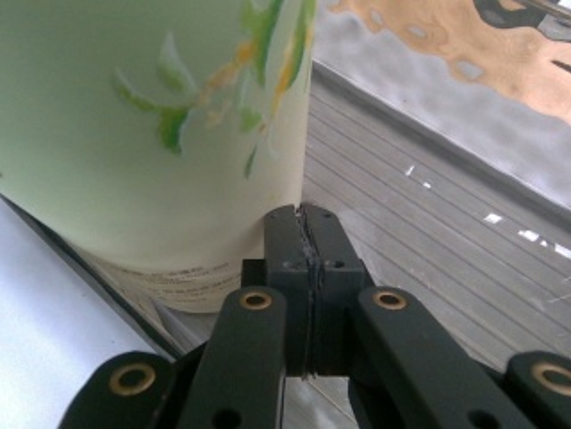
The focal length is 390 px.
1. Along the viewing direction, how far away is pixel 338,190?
184 mm
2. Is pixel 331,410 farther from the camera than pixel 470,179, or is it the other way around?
pixel 470,179
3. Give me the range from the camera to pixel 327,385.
145 mm
